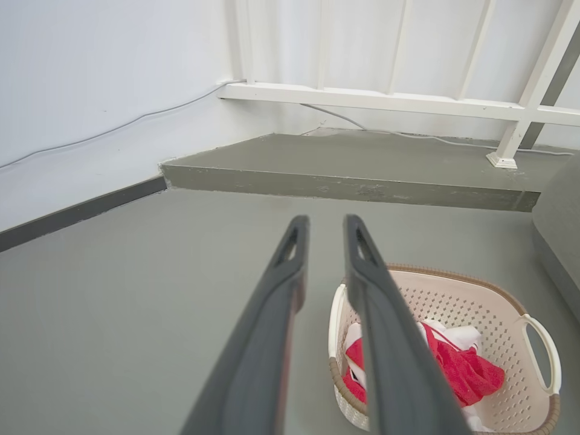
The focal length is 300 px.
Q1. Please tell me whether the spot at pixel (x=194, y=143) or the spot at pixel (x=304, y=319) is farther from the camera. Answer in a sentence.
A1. Of the pair the spot at pixel (x=194, y=143) and the spot at pixel (x=304, y=319), the one farther out is the spot at pixel (x=194, y=143).

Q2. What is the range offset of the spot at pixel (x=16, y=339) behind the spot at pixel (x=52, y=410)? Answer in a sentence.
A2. The depth offset of the spot at pixel (x=16, y=339) relative to the spot at pixel (x=52, y=410) is 8.5 cm.

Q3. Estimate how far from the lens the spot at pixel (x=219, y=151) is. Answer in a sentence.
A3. The depth of the spot at pixel (x=219, y=151) is 88.8 cm.

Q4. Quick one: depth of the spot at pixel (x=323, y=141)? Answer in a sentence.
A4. The spot at pixel (x=323, y=141) sits 94.9 cm from the camera.

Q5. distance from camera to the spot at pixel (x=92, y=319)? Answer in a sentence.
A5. The z-distance from the camera to the spot at pixel (x=92, y=319) is 57.2 cm.

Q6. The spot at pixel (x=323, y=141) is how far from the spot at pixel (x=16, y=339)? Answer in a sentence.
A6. The spot at pixel (x=16, y=339) and the spot at pixel (x=323, y=141) are 85.8 cm apart.

